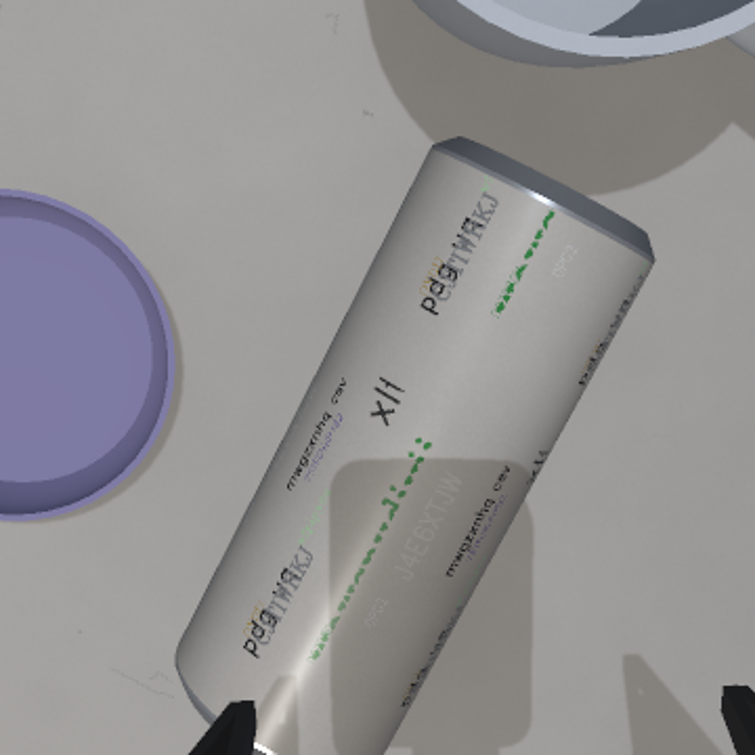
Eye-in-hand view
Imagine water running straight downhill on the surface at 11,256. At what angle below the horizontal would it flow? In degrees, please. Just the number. 0
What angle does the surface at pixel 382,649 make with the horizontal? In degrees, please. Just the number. 22
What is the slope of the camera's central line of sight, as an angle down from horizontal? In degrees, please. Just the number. 79
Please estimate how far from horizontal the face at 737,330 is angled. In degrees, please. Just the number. 0
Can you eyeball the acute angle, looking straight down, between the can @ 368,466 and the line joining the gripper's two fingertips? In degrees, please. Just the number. 61
